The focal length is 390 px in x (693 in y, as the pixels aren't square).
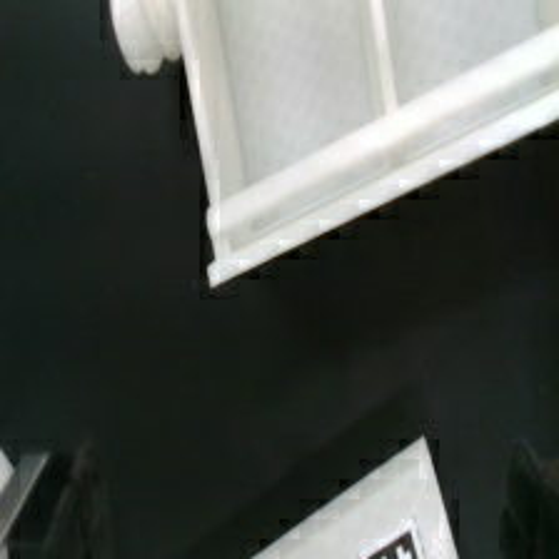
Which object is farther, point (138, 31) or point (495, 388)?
point (495, 388)

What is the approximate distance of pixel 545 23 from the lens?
0.505ft

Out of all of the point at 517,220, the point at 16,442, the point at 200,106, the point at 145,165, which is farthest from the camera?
the point at 16,442

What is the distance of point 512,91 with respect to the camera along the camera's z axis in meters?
0.119

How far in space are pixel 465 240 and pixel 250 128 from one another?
0.316 feet

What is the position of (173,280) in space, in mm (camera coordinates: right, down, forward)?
(-53, 2, 189)

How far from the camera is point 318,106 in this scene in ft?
0.557

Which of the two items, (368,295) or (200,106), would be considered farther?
(368,295)

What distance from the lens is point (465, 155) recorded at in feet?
0.383

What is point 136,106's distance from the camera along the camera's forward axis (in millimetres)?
185

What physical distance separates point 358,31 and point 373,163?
58mm

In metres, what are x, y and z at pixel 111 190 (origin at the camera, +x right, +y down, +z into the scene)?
(-0.083, -0.023, 0.190)

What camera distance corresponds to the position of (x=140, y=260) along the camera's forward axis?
191 mm

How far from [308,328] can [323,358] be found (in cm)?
1.0

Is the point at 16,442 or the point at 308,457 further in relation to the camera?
the point at 16,442

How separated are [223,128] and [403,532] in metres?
0.122

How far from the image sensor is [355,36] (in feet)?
0.541

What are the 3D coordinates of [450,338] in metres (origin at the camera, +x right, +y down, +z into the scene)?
(0.073, 0.015, 0.172)

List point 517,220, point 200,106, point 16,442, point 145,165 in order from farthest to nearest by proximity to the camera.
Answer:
point 16,442, point 145,165, point 517,220, point 200,106

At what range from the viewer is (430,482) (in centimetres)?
16.8

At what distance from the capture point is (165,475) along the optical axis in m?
0.198

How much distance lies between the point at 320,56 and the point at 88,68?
109 millimetres

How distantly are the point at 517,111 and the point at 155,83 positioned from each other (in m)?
0.146
